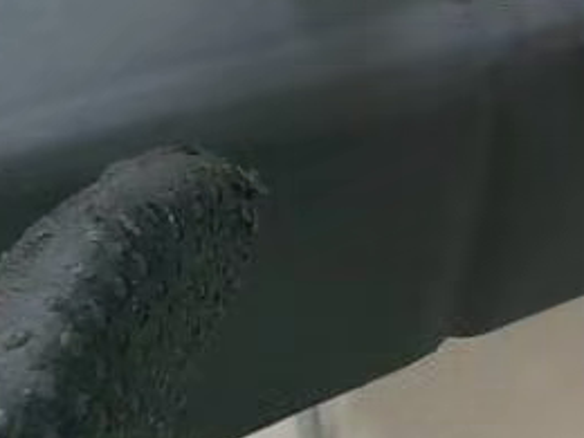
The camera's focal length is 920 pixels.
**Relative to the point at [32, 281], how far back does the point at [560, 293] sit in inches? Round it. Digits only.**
8

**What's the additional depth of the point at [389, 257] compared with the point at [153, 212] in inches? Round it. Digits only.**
6

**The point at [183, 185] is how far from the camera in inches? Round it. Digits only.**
4

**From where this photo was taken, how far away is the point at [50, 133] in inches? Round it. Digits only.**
8

